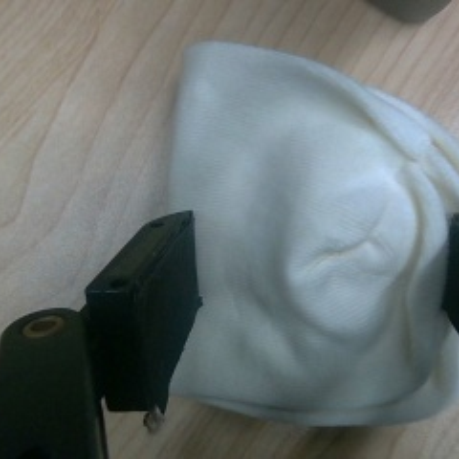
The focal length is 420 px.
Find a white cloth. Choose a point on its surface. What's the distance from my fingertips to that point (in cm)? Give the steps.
Where the fingertips would meet: pixel (318, 257), depth ≈ 11.4 cm
White cloth: pixel (324, 180), depth ≈ 9.2 cm
Forward = object depth - fingertip depth = 9.2 - 11.4 = -2.2 cm
Right of the fingertips ≈ -0.1 cm
Down from the fingertips ≈ -1.8 cm
Distance = √(forward² + right² + down²) = √((-2.2)² + (-0.1)² + (-1.8)²) = 2.8 cm
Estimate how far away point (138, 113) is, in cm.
12.1
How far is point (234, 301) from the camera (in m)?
0.098
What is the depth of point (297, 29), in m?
0.123
